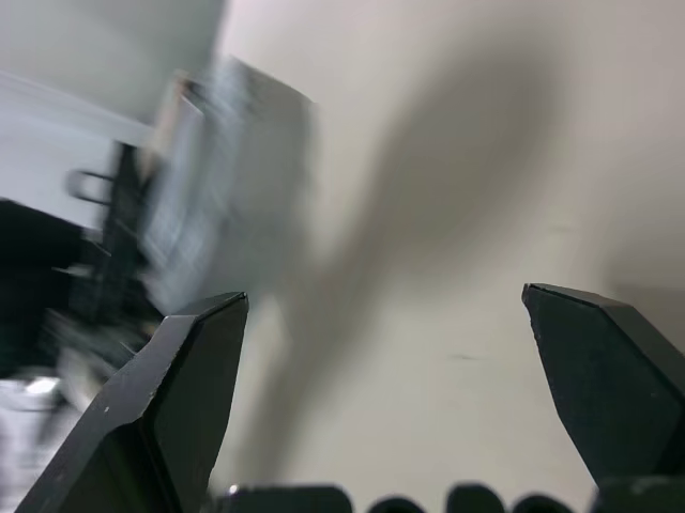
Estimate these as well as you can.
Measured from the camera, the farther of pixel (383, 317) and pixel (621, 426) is pixel (383, 317).
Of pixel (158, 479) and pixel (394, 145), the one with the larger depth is pixel (394, 145).
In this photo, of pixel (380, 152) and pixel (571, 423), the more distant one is pixel (380, 152).
